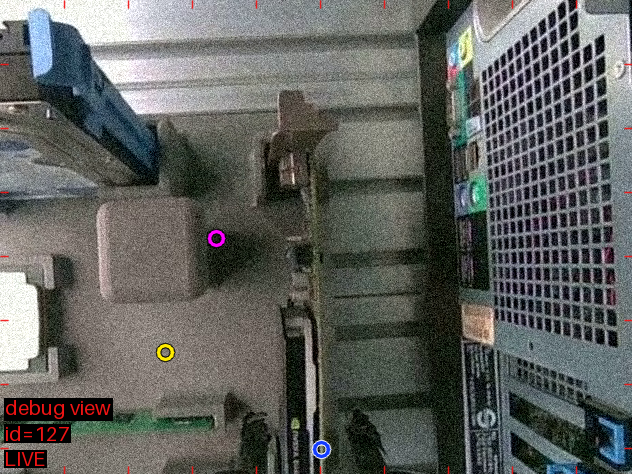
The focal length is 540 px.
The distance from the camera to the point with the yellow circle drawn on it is 11.1 inches.
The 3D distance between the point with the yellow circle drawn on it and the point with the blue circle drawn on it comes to 4.4 inches.
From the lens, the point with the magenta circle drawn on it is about 11.3 inches away.
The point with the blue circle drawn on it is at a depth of 8.3 inches.
